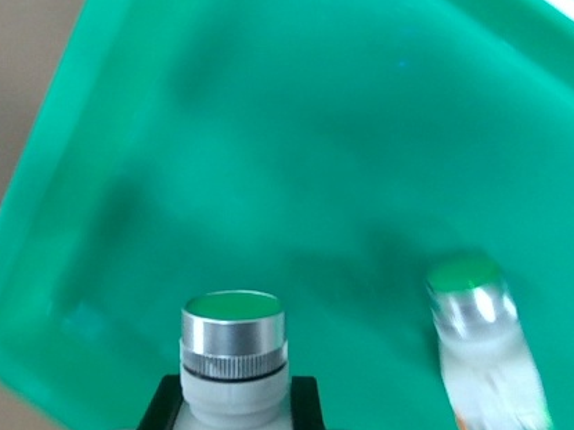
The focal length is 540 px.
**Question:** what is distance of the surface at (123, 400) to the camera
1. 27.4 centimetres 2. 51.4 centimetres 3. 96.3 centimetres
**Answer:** 1

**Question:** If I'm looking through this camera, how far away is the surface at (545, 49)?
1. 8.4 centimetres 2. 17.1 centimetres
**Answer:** 2

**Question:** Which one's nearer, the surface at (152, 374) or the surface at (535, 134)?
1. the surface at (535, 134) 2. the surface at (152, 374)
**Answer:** 1

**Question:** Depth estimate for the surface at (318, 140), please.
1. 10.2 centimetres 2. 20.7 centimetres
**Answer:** 2

